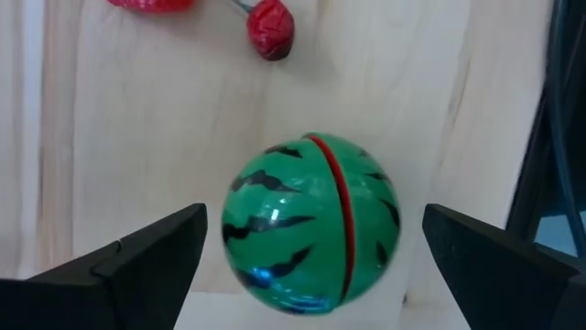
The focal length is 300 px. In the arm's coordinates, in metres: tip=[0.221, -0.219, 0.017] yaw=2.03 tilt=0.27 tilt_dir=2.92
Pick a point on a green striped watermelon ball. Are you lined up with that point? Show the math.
Green striped watermelon ball: at (311, 228)
Spot straight below the gripper: (322, 219)
Gap right in the image: about -0.010 m
Gap up in the image: about 0.007 m (measured in the arm's xy plane; from this camera angle, the point appears below the landing spot)
Image right, in the arm's axes = (cos(yaw), sin(yaw)) = (cos(2.03), sin(2.03)) = (-0.443, 0.896)
Image up, in the arm's axes = (-sin(yaw), cos(yaw)) = (-0.896, -0.443)
Move = gap right * image right + gap up * image up = -0.010 * (-0.443, 0.896) + 0.007 * (-0.896, -0.443) = (-0.002, -0.012) m
Goal = tip + move = (0.221, -0.219) + (-0.002, -0.012) = (0.219, -0.231) m
Distance to move = sqrt((-0.002)^2 + (-0.012)^2) = 0.012 m
Lined up (within 0.02 m)? 0.012 < 0.02, so yes
